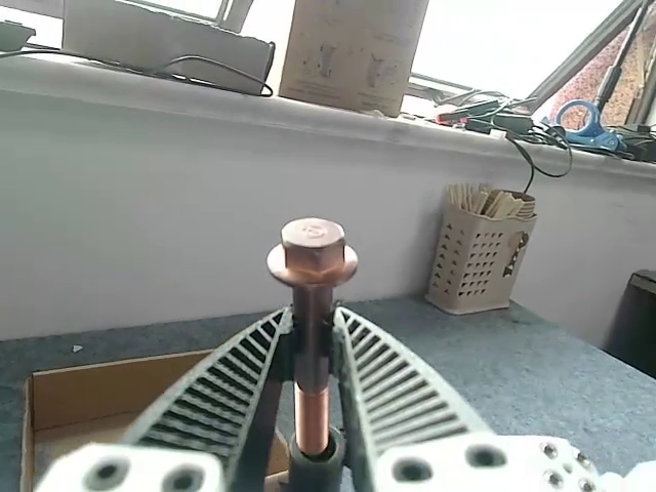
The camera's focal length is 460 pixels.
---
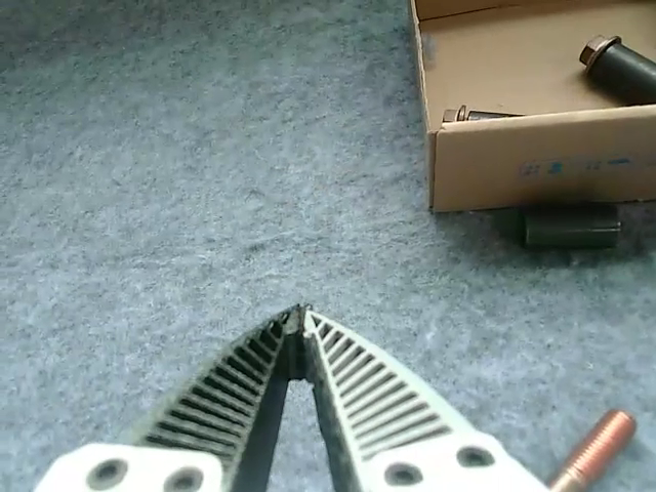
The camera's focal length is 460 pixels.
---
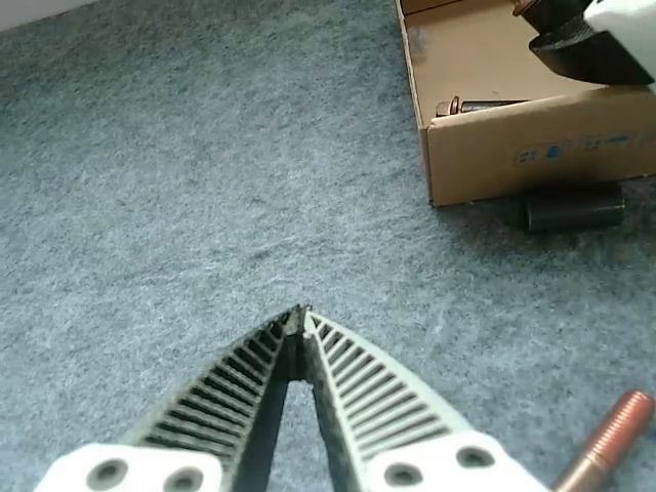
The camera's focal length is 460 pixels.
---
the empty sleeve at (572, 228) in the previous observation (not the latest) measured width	0.7 in
